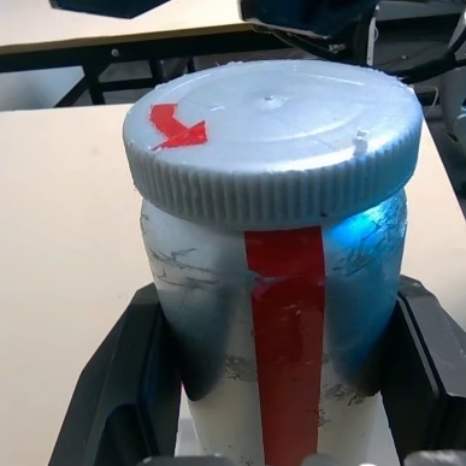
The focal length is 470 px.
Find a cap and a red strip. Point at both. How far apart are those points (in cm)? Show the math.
Cap: pixel (263, 146), depth ≈ 7.5 cm
Red strip: pixel (284, 258), depth ≈ 7.9 cm
Gap in the image plane ≈ 1.8 cm
Depth gap = 7.9 - 7.5 = 0.4 cm
Total distance = √(gap in the image plane² + depth gap²) = √(1.8² + 0.4²) = 1.8 cm
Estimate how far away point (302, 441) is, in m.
0.106
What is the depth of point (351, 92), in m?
0.089
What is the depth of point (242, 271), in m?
0.081
